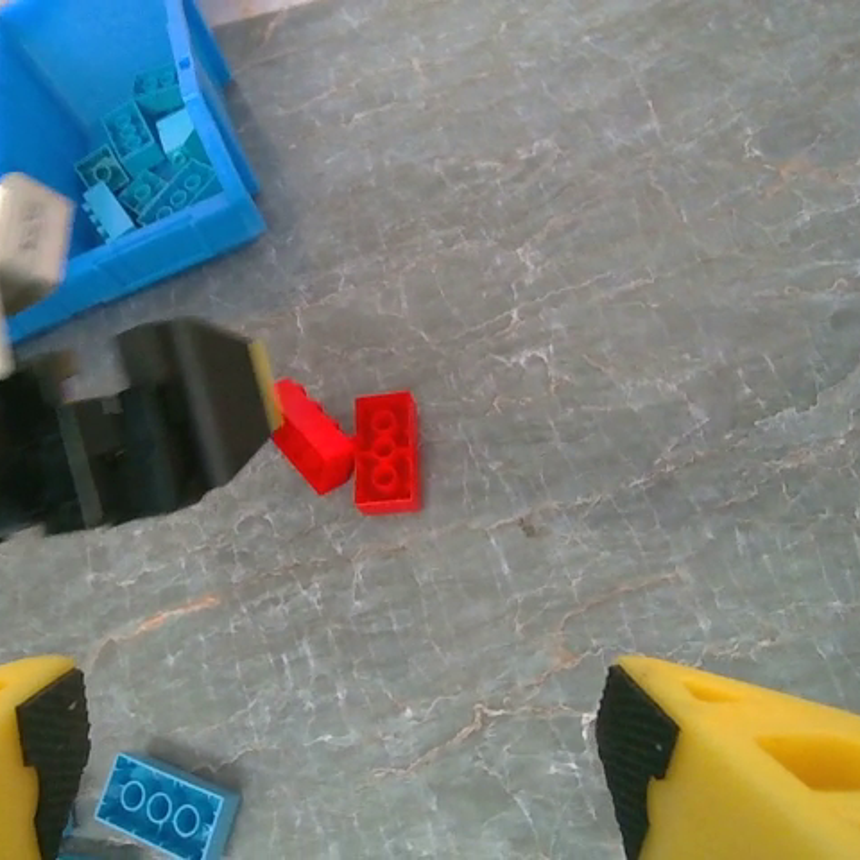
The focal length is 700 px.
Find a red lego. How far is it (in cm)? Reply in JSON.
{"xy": [314, 443], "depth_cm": 37.7}
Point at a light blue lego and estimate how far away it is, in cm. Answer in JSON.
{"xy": [99, 165], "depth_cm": 54.8}
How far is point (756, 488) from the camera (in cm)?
33.4
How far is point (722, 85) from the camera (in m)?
0.43
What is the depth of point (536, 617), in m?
0.34
